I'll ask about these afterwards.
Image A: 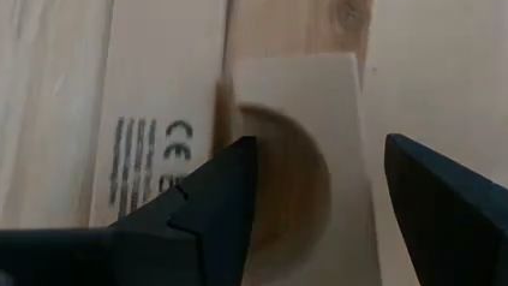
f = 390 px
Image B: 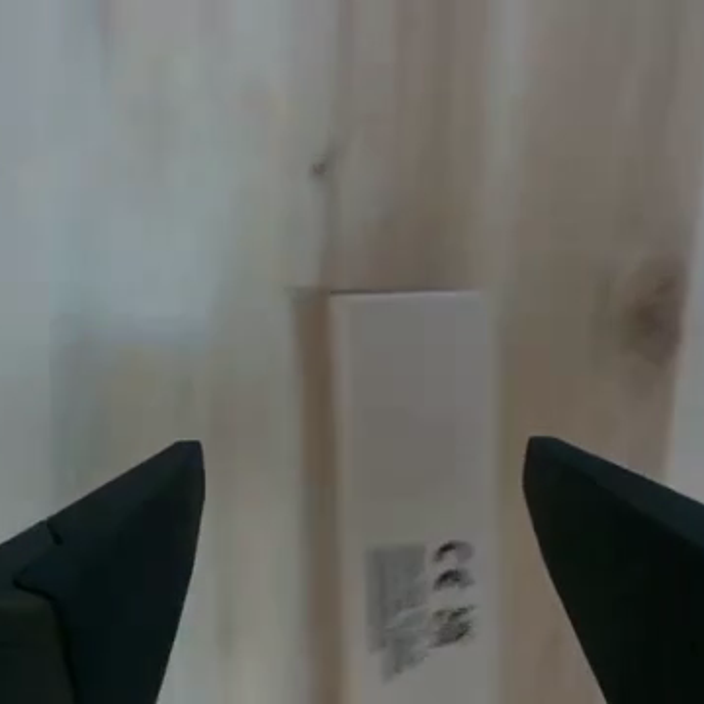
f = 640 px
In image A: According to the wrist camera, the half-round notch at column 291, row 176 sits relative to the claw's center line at 0.5 centimeters down.
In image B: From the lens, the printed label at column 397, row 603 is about 12.6 centimeters away.
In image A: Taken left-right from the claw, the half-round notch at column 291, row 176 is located 0.8 centimeters to the left.
